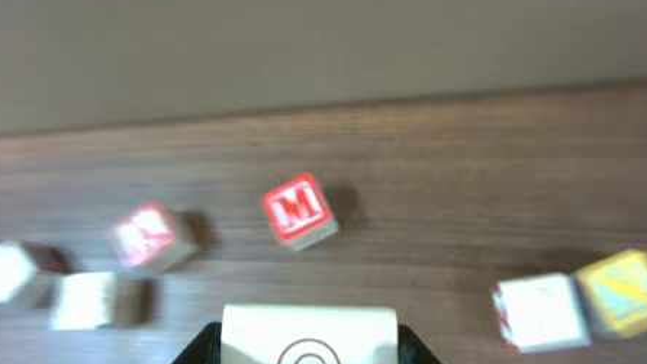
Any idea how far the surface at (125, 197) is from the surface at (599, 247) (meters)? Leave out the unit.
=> 0.29
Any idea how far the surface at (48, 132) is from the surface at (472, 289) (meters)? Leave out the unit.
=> 0.31
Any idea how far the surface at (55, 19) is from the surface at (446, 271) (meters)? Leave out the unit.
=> 0.24
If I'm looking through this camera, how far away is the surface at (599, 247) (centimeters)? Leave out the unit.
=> 25
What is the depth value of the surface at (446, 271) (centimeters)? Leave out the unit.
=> 26
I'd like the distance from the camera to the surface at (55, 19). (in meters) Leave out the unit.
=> 0.22
